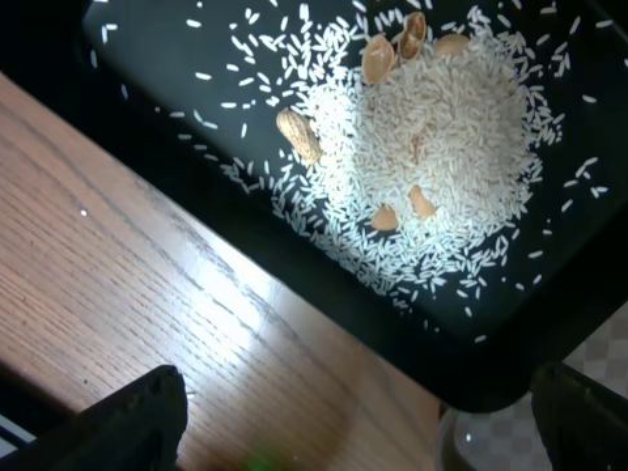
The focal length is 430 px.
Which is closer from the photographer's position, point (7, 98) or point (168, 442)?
point (168, 442)

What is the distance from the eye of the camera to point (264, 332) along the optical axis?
0.780ft

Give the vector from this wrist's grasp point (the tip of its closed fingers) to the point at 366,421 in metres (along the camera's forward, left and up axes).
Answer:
(0.154, -0.023, -0.076)

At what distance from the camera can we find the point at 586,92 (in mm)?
183

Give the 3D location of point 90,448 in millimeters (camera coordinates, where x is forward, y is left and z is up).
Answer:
(70, 35, -34)

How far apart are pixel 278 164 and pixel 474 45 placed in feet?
0.340

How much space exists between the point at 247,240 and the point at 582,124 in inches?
6.45

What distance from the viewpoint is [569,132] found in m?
0.189

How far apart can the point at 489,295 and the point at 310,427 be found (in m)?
0.131

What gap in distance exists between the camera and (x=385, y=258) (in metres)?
0.215

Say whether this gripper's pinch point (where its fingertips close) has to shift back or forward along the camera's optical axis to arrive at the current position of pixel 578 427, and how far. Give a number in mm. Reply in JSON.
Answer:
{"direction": "back", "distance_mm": 22}

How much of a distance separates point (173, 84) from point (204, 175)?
4.3 centimetres

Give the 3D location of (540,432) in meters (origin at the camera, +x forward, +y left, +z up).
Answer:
(0.089, -0.050, -0.044)

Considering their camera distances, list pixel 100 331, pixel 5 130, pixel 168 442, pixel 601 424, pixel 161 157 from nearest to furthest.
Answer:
1. pixel 601 424
2. pixel 168 442
3. pixel 161 157
4. pixel 5 130
5. pixel 100 331

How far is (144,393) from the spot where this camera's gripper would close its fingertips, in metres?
0.043

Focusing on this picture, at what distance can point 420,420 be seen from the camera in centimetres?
24.5

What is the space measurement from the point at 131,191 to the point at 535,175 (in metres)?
0.200

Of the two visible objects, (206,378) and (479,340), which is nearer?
(479,340)

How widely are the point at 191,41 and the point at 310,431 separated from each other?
0.218 metres

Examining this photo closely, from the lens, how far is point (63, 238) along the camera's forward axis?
233 millimetres

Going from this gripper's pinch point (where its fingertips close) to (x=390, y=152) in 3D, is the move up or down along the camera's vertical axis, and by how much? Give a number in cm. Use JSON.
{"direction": "up", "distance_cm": 7.2}

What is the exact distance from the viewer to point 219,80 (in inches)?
7.82

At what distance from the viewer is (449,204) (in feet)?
0.656

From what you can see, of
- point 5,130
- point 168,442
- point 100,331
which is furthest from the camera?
point 100,331

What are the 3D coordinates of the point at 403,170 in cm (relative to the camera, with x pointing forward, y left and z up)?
(19.7, -4.2, 3.0)

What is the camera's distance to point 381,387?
9.48 inches

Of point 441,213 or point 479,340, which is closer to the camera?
point 441,213
